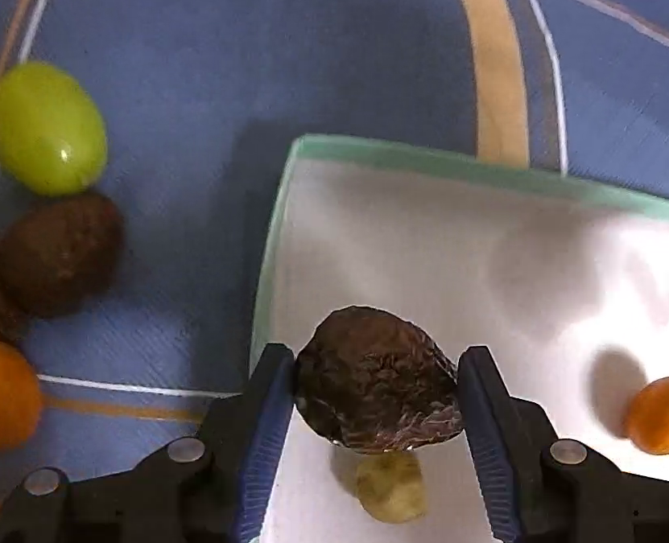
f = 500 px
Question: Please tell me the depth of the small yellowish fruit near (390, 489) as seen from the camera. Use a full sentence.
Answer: From the viewpoint of this photo, the small yellowish fruit near (390, 489) is 14cm away.

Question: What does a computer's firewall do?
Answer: Filters network traffic

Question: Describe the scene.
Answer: A two-fingered gripper holds a dark brown, wrinkled, roundish object above a white tray with a pale green rim. A small yellowish item and an orange round item are in the tray. To the left, a shiny green item, brown items and another orange one lie on a blue cloth with white and tan stripes.

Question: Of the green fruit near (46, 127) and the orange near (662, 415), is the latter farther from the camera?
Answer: Yes

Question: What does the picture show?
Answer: A gripper holds a wrinkled brown object over a green-rimmed white tray, with fruit-like items around it on a blue patterned cloth.

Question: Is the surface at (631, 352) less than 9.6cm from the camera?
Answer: No

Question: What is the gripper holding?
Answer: A dark brown, wrinkled, roundish object

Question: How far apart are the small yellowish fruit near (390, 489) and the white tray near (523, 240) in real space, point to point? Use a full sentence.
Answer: The distance of the small yellowish fruit near (390, 489) from the white tray near (523, 240) is about 11cm.

